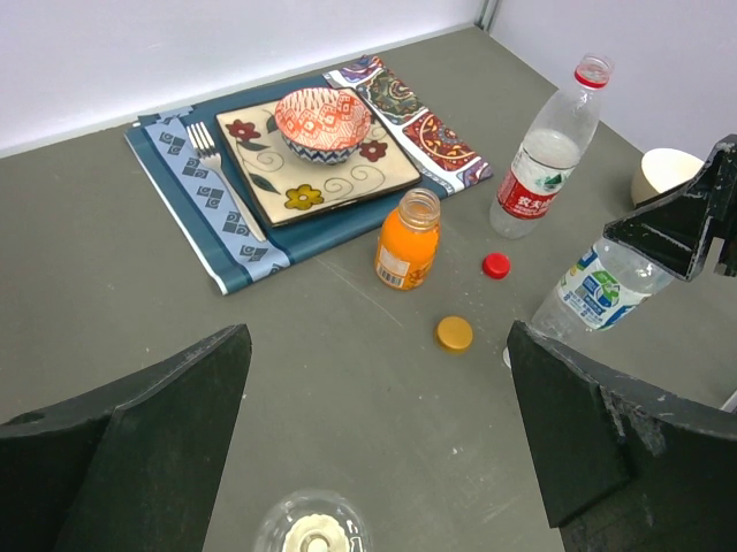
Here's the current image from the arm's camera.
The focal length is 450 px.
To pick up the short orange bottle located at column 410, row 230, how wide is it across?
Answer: 5.8 cm.
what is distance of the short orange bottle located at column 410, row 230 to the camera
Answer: 43.6 cm.
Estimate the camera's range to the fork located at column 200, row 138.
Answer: 57.9 cm.
